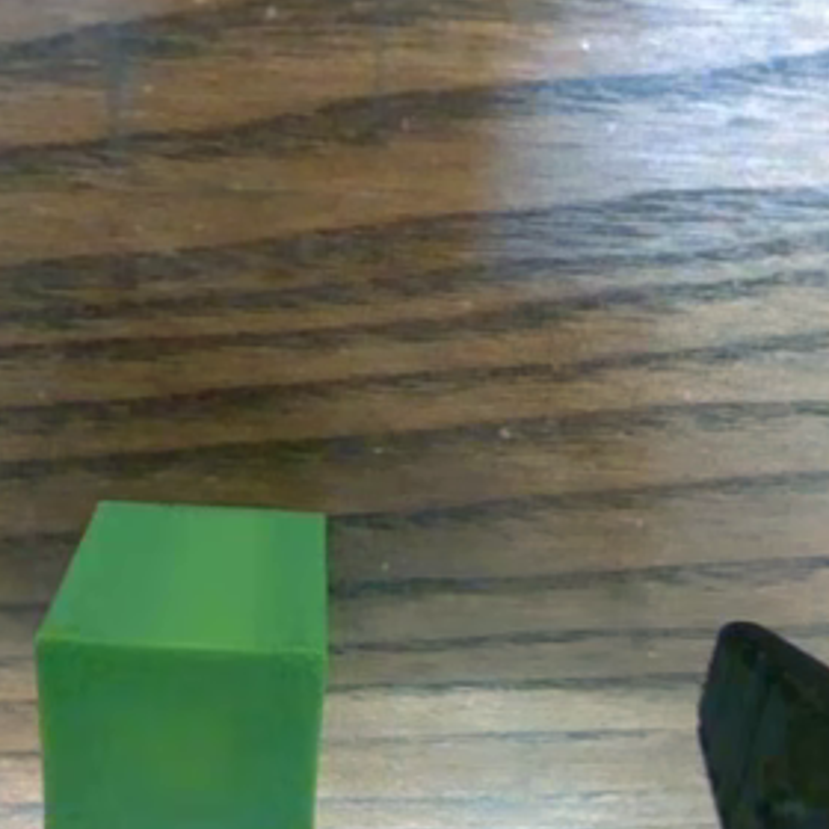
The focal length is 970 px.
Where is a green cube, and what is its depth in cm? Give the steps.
Location: (182, 685)
Edge pixels: (37, 677), (323, 694)
Apparent span = √((323 − 37)² + (694 − 677)²) = 287 px
Physical span ≈ 2.5 cm
Depth = focal length × physical span ÷ apparent span = 970 × 2.5 ÷ 287 = 8.4 cm
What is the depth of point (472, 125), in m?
0.095
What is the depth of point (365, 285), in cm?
10.0
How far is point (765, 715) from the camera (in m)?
0.082
